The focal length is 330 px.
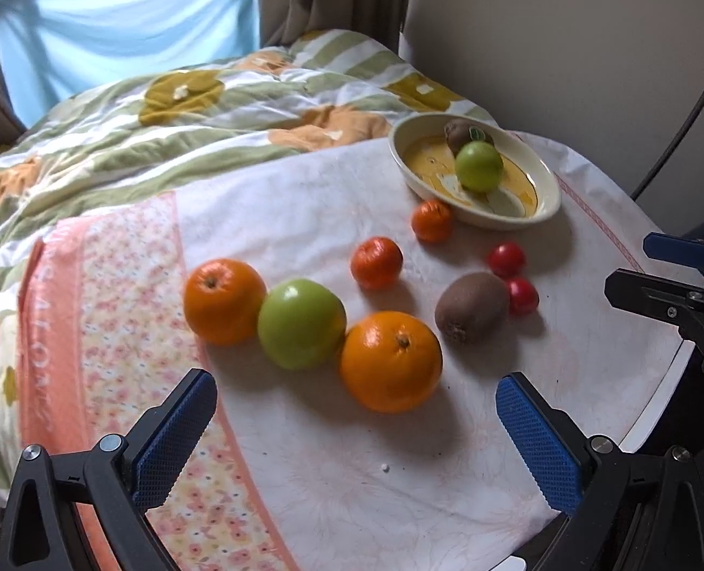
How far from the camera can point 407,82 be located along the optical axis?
2.836 feet

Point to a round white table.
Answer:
[651, 423]

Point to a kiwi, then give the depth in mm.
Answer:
(471, 307), 209 mm

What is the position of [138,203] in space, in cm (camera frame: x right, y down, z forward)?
(-22.6, -8.5, 29.2)

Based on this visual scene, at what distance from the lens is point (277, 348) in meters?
0.183

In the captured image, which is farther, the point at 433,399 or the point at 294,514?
the point at 433,399

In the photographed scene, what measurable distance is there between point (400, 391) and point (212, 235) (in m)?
0.205

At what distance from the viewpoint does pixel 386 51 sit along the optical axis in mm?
913

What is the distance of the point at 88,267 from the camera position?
9.35 inches

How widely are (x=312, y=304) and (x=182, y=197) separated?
208 millimetres

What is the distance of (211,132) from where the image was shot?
0.654 m

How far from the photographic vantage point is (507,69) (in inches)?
32.58

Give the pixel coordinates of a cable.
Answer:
[684,127]

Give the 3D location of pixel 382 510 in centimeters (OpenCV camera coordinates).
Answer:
(1.7, 13.4, 16.3)

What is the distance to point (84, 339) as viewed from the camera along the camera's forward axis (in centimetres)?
20.0

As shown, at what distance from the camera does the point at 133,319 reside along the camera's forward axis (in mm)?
217

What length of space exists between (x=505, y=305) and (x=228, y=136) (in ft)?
2.230

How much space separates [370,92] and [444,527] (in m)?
0.882

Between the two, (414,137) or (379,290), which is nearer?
(379,290)

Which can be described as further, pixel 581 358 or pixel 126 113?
pixel 126 113
